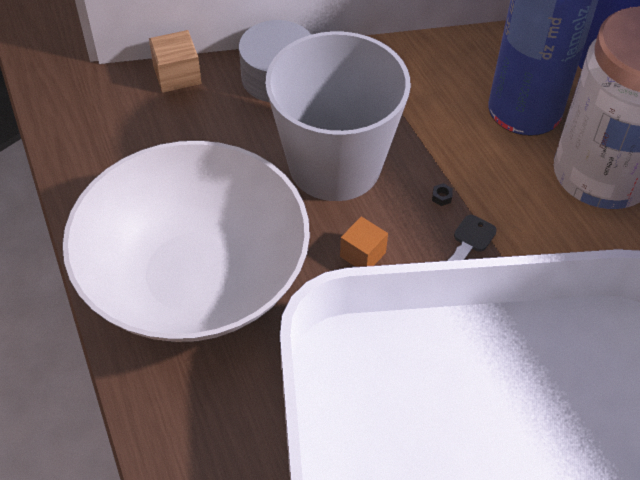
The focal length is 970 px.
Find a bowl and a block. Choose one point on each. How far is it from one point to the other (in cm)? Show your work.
Bowl: at (186, 240), depth ≈ 62.1 cm
Block: at (175, 61), depth ≈ 68.3 cm
Gap in the image plane ≈ 12.8 cm
Depth gap = 68.3 − 62.1 = 6.2 cm
Total distance = √(gap in the image plane² + depth gap²) = √(12.8² + 6.2²) = 14.2 cm
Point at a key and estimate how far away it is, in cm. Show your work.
Location: (472, 236)
Edge pixels: (455, 232), (481, 250)
Size in the image = √((481 − 455)² + (250 − 232)²) = 32 px
True size ≈ 2.1 cm
Distance from the camera = focal length × true size / size in the image = 970 × 2.1 / 32 = 63.7 cm
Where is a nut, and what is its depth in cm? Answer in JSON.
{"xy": [443, 190], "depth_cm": 64.9}
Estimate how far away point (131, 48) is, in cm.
71.3
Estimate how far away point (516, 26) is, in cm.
61.3
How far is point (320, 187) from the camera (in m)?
0.63
